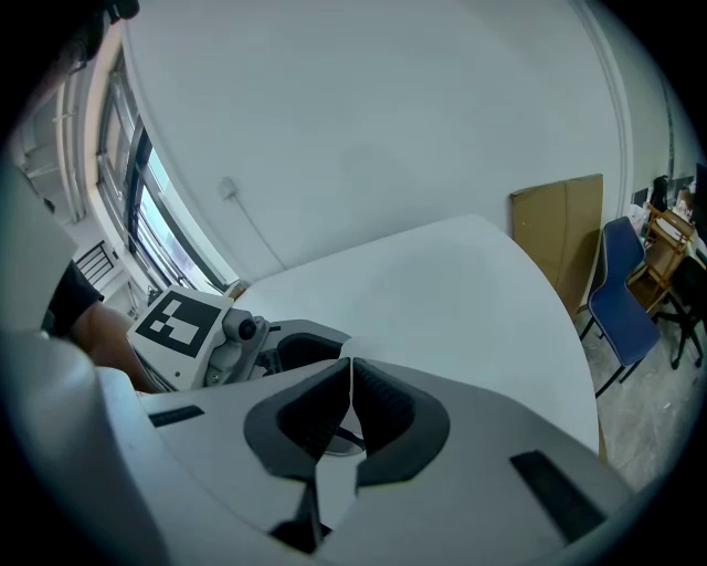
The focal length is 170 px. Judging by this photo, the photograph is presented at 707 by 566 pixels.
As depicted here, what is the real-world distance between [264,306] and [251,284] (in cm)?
54.5

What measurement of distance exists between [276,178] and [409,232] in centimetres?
55.7

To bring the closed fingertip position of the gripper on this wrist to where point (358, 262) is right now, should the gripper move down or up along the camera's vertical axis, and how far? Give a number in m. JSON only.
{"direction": "up", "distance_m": 0.102}

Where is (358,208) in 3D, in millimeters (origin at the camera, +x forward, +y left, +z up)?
(609, -17, 273)

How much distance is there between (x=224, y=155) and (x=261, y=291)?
25.87 inches

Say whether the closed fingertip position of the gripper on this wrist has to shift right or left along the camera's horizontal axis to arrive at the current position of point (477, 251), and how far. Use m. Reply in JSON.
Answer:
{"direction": "right", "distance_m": 0.243}

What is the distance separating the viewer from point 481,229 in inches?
12.57

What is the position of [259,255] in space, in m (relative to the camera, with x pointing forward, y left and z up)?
(0.839, 0.524, 0.129)

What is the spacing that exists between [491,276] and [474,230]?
6.78 inches

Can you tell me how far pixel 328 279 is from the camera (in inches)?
19.11

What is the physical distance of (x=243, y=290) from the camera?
0.97 metres

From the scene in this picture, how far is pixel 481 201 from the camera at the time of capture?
498 mm

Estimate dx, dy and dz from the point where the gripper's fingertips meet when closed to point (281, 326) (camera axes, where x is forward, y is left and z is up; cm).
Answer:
(5.9, 7.1, 0.2)

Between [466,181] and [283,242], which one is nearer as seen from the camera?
[466,181]

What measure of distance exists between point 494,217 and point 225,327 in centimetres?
82.0

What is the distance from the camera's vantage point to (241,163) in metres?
0.54

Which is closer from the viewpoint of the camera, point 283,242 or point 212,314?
point 212,314

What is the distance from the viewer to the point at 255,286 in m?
0.87

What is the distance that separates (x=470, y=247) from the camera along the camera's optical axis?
0.968ft

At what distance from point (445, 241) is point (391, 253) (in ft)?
0.45

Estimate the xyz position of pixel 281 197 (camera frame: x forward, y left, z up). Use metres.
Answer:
(0.626, 0.307, 0.345)

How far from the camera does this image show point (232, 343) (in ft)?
0.39

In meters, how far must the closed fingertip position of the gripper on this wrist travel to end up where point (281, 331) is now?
0.09

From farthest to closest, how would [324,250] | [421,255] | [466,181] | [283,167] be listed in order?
1. [324,250]
2. [283,167]
3. [466,181]
4. [421,255]

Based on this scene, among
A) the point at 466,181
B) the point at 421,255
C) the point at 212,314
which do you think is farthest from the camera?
the point at 466,181

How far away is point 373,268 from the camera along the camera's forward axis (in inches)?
16.16

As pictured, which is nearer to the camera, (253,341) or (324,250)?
(253,341)
